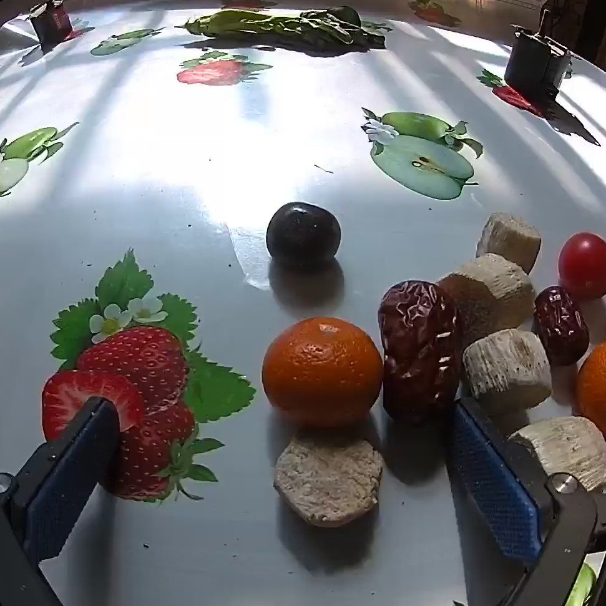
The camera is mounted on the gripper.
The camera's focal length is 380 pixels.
A cursor meant for the small dark jar at pixel (50,15) was placed on the small date at pixel (560,325) by mistake. Which direction, as seen in this photo, corrects it: left or right? -> left
Relative to the small date at pixel (560,325), is steering to the right a move toward or away from it? -> toward
If you edit the photo so the red tomato at pixel (587,266) and the tan chunk at pixel (328,480) trade places, would the red tomato at pixel (587,266) then be on the left or right of the tan chunk at pixel (328,480)? -> left
Would it be a mistake to describe the small dark jar at pixel (50,15) as being to the left of the large red date at pixel (420,352) in this photo? -> no
Does a tool sliding straight from the tangerine at pixel (322,371) to the red tomato at pixel (587,266) move toward the image's right edge? -> yes
Moving the small dark jar at pixel (50,15) and the large red date at pixel (420,352) only sideways so that one eclipses the other as seen from the camera, which gets eclipsed, the large red date at pixel (420,352) or the small dark jar at pixel (50,15)? -> the small dark jar
